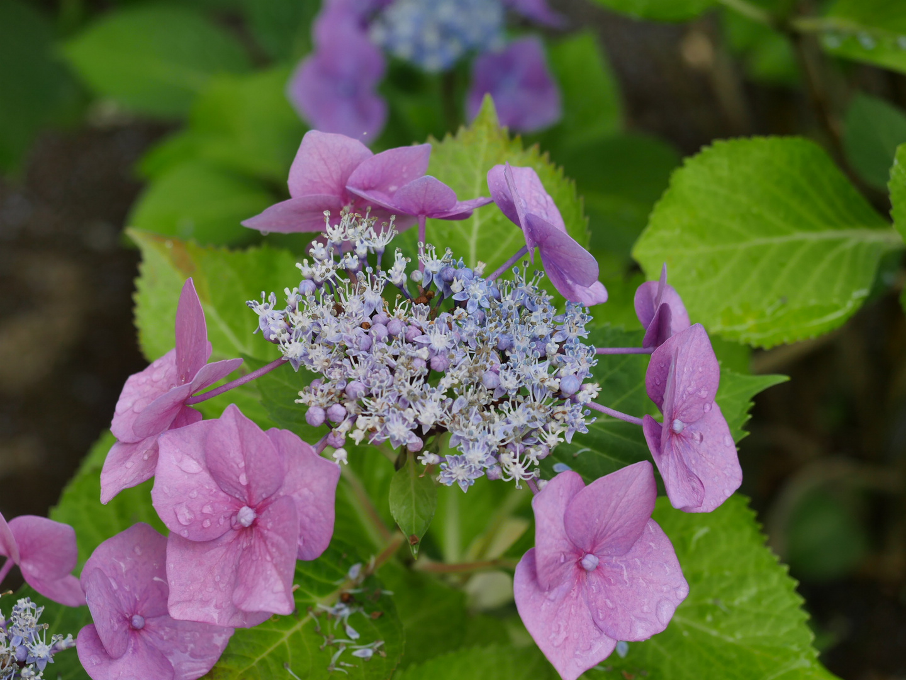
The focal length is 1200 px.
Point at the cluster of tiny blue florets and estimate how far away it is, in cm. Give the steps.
Pixel: (433, 356)
Endpoints: (262, 296), (591, 420)
Size in the image = √((591 - 262)² + (420 - 296)²) = 352 px
Physical size ≈ 6.1 cm
Depth = focal length × physical size / size in the image = 1200 × 6.1 / 352 = 20.8 cm
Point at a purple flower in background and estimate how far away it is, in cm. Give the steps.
Pixel: (160, 398)
Endpoints: (104, 502), (204, 313)
Size in the image = √((204 - 104)² + (502 - 313)²) = 214 px
Physical size ≈ 3.7 cm
Depth = focal length × physical size / size in the image = 1200 × 3.7 / 214 = 20.7 cm
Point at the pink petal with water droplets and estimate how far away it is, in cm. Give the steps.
Pixel: (308, 490)
Endpoints: (292, 432), (320, 556)
Size in the image = √((320 - 292)² + (556 - 432)²) = 127 px
Physical size ≈ 2.1 cm
Depth = focal length × physical size / size in the image = 1200 × 2.1 / 127 = 19.8 cm
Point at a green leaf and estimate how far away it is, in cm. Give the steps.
Pixel: (766, 239)
Endpoints: (650, 221), (900, 245)
Size in the image = √((900 - 650)² + (245 - 221)²) = 251 px
Physical size ≈ 5.6 cm
Depth = focal length × physical size / size in the image = 1200 × 5.6 / 251 = 26.8 cm
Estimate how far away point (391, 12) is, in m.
0.39
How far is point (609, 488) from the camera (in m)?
0.20
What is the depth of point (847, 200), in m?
0.28
